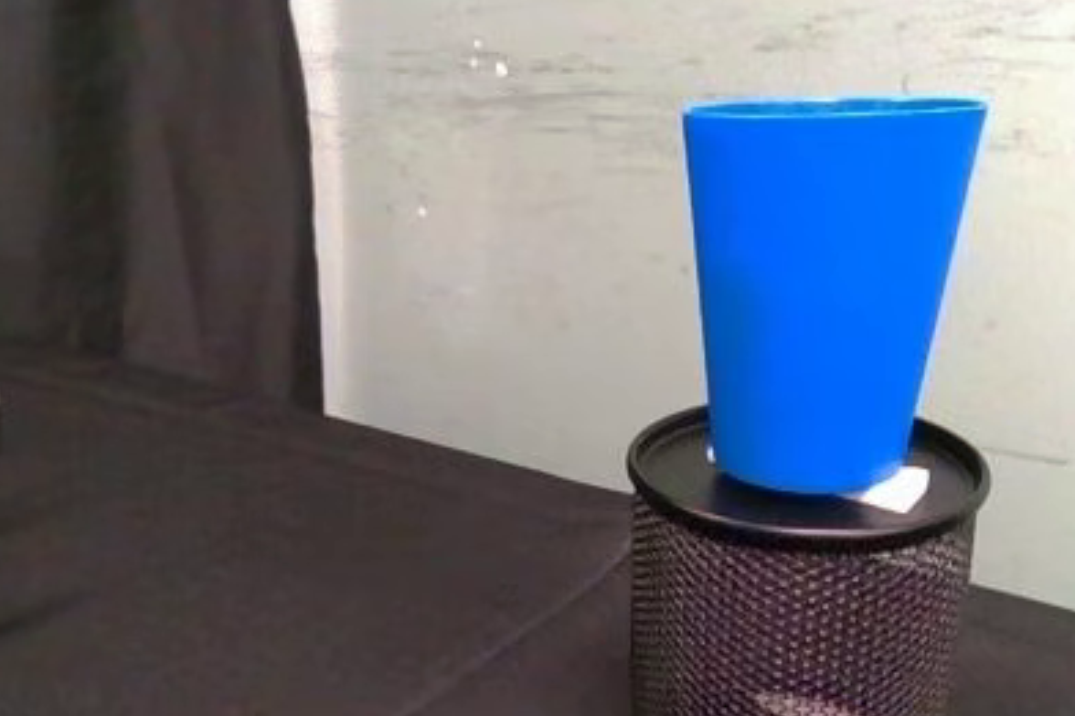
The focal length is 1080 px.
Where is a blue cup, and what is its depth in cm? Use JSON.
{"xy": [832, 201], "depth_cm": 20.9}
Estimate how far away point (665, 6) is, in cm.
73.3
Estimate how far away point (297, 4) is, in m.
0.912
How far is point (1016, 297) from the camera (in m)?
0.651
